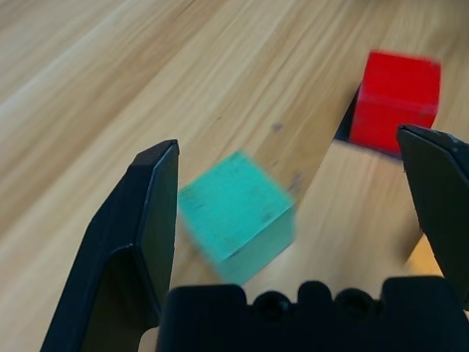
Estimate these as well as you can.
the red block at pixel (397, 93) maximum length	6 cm
